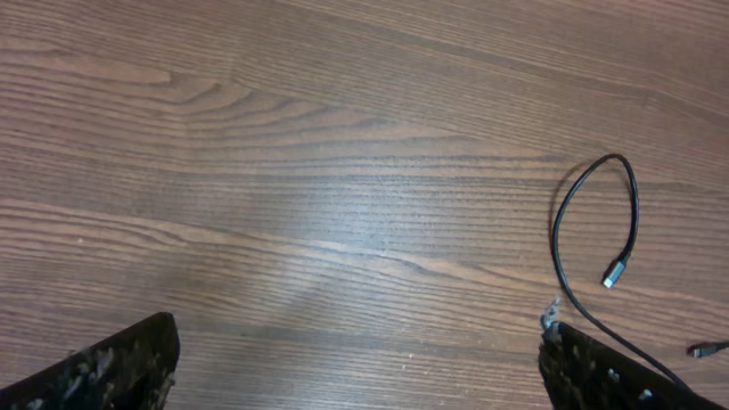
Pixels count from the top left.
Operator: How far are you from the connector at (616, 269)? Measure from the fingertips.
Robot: 14.3 inches.
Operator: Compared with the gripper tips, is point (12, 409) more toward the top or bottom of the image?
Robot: Bottom.
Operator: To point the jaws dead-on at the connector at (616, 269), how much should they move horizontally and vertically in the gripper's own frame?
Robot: Right: 9.7 inches, down: 5.6 inches.
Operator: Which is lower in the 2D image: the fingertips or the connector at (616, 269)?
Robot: The fingertips.
